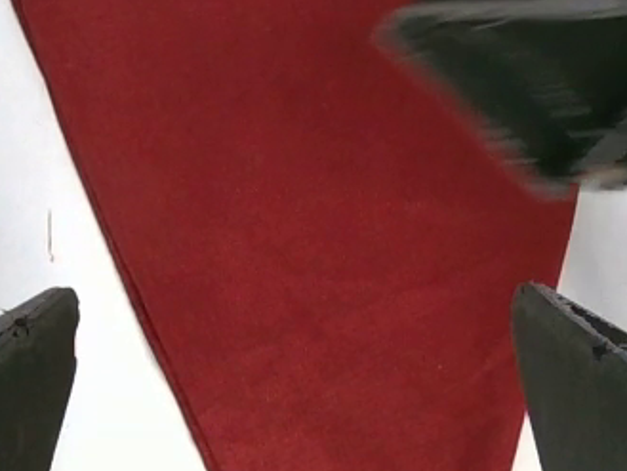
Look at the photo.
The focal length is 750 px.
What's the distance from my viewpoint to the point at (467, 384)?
About 40.6 cm.
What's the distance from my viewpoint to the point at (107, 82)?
About 37.7 cm.
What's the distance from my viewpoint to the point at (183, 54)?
About 39.2 cm.
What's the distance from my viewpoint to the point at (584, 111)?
About 24.2 cm.
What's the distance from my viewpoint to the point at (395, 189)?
About 41.6 cm.
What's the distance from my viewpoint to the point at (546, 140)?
About 24.9 cm.
